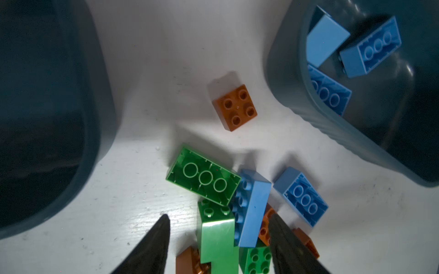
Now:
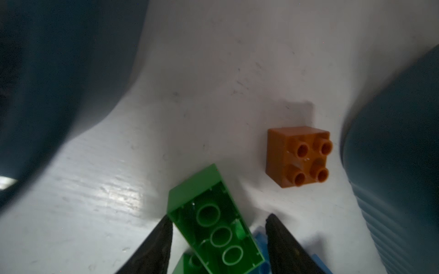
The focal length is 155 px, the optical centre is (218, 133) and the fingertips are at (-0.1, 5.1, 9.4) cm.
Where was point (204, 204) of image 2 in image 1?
[185, 165]
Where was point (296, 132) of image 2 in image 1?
[224, 94]
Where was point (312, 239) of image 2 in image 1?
[285, 158]
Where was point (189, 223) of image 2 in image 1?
[184, 180]
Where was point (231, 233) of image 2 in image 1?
[211, 173]
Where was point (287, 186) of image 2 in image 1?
[234, 129]
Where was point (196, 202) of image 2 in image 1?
[181, 166]
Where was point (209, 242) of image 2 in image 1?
[201, 184]
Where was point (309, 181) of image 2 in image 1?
[246, 119]
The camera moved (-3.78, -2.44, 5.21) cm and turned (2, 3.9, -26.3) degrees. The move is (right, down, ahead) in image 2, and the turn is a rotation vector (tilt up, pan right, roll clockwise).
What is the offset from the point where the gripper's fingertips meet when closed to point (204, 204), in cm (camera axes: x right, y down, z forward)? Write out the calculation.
In image 1: (185, 165)
Lens distortion: small
With the camera's turn undone = (185, 165) rotated by (-2, -3.9, 26.3) degrees = (162, 150)
Parallax in y = 150 - 204 = -54 px
Pixels from centre = 150 - 133 = 17 px
Depth = (focal length · move down - pixels from centre · move ahead) / parallax = (155 · (-2.44) - 17 · 5.21) / (-54) = (-378.2 - 88.57) / (-54) = -466.77 / (-54) = 8.6 cm
Right of the camera ≈ -0.8 cm
Down from the camera ≈ 3.7 cm
Offset = (right, down, depth) - fingertips = (-0.8, 3.7, 8.6) - (-0.1, 5.1, 9.4) = (-0.7, -1.4, -0.8) cm
Would the fingertips close on that exact spot? maybe
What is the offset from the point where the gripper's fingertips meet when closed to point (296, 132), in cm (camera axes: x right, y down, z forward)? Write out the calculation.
In image 1: (224, 94)
Lens distortion: small
With the camera's turn undone = (224, 94) rotated by (-2, -3.9, 26.3) degrees = (229, 104)
Parallax in x = 229 - 296 = -67 px
Pixels from centre = 229 - 218 = 11 px
Depth = (focal length · move right - pixels from centre · move ahead) / parallax = (155 · (-3.78) - 11 · 5.21) / (-67) = (-585.9 - 57.31) / (-67) = -643.21 / (-67) = 9.6 cm
Right of the camera = (x - centre x) · depth / focal length = (296 - 218) · 9.6 / 155 = 4.8 cm
Down from the camera = (y - centre y) · depth / focal length = (132 - 133) · 9.6 / 155 = -0.1 cm
Offset = (right, down, depth) - fingertips = (4.8, -0.1, 9.6) - (-0.1, 5.1, 9.4) = (4.9, -5.2, 0.2) cm
Would the fingertips close on that exact spot? no
